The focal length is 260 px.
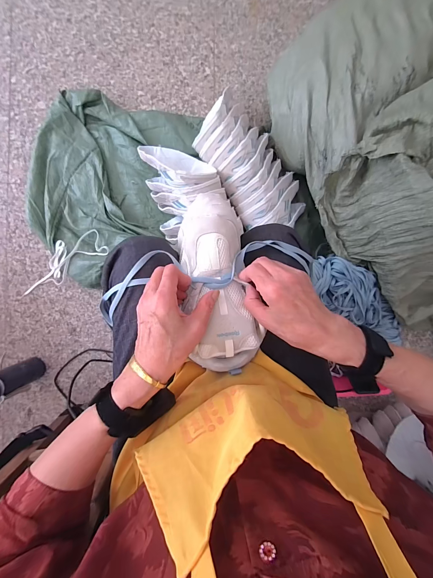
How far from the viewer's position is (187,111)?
83.1 centimetres

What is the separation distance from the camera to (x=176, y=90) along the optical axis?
32.63 inches

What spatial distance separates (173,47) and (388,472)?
114.9 centimetres

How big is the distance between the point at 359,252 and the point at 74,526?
73.6cm

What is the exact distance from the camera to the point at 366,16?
0.618 m

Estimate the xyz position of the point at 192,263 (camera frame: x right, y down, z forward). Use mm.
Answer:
(-36, -37, 383)

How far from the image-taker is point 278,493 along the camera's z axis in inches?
8.91

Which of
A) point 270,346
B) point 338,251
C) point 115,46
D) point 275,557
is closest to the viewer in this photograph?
point 275,557

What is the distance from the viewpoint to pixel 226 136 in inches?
27.23

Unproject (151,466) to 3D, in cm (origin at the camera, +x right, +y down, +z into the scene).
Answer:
(-6.6, 17.8, 26.1)

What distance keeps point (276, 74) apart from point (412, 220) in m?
0.532

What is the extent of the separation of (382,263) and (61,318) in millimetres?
893

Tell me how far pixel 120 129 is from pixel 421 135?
774 millimetres

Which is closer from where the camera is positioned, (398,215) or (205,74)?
(398,215)

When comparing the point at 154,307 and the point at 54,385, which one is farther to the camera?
the point at 54,385

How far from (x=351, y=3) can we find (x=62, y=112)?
2.615 feet

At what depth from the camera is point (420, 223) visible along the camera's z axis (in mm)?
553

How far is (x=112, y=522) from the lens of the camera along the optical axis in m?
0.224

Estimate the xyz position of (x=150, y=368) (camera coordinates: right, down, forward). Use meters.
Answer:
(-0.073, 0.088, 0.287)

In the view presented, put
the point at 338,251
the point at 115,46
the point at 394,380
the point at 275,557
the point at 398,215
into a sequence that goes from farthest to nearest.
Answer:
the point at 115,46
the point at 338,251
the point at 398,215
the point at 394,380
the point at 275,557

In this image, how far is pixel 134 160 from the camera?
2.616 ft

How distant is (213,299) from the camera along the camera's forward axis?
13.24 inches
